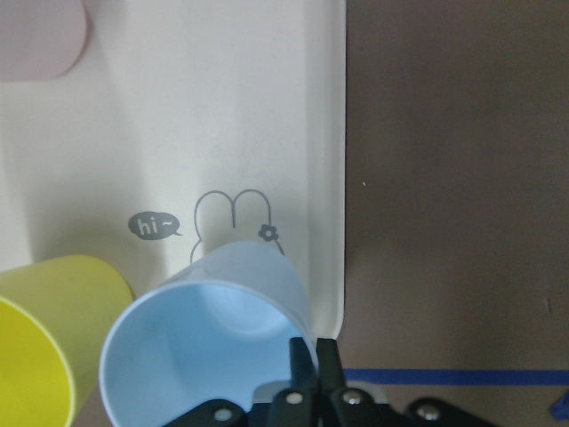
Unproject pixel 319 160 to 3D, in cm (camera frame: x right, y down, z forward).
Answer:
(1.7, -2.9, 21.6)

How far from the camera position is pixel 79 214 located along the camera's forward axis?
0.229 meters

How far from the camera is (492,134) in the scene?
0.694 feet

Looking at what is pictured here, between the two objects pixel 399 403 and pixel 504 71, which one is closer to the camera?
pixel 504 71

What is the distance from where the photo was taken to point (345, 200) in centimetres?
22.3

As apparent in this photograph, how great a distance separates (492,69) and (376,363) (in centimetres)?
17.0

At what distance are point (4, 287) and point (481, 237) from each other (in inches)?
8.82

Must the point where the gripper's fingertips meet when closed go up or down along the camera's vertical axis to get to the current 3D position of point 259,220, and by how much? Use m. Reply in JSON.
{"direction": "up", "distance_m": 0.055}

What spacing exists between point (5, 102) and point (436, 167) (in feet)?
0.754

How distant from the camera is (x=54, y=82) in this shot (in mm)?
214

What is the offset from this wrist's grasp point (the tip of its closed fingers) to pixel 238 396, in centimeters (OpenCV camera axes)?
(-3.4, 2.3, 2.2)

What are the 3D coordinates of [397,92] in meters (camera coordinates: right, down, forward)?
(0.056, -0.062, 0.210)

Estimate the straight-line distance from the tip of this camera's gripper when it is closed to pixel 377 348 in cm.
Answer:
9.0

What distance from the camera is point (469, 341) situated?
0.769 ft

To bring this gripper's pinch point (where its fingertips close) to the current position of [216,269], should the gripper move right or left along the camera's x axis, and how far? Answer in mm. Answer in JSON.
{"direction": "left", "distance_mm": 41}

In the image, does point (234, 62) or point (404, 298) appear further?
point (404, 298)

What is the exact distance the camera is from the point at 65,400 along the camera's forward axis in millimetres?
192

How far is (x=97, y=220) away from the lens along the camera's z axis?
0.229m

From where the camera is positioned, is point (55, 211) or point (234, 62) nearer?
point (234, 62)

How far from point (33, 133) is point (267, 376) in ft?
0.577

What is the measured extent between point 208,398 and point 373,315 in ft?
0.334

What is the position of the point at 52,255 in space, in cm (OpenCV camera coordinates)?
(-13.3, 2.3, 23.5)

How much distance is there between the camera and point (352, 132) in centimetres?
21.5

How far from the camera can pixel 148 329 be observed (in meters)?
0.174

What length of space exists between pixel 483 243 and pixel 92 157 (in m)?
0.216

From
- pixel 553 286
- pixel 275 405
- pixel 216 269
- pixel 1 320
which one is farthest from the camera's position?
pixel 553 286

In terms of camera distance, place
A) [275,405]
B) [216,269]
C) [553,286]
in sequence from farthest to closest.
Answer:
[553,286]
[216,269]
[275,405]
